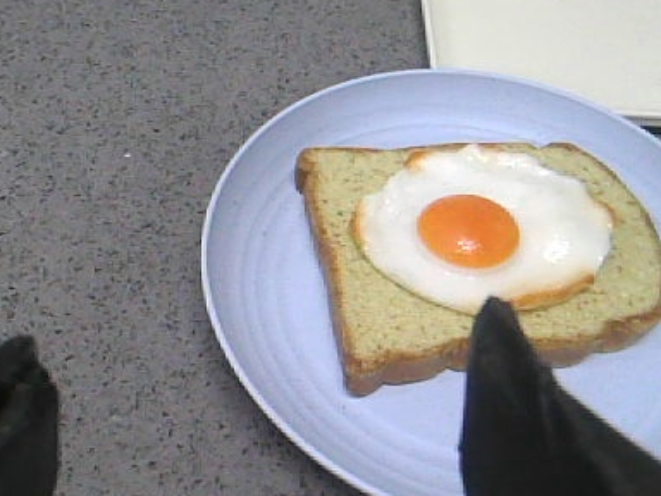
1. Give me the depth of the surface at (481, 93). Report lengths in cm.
It's 41cm away.
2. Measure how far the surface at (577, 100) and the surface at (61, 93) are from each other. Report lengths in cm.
Estimated: 26cm.
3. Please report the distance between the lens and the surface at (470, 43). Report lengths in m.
Roughly 0.48m from the viewpoint.
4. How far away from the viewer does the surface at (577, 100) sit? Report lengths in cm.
It's roughly 40cm from the lens.
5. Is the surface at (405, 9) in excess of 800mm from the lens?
no
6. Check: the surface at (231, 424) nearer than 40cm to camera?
yes
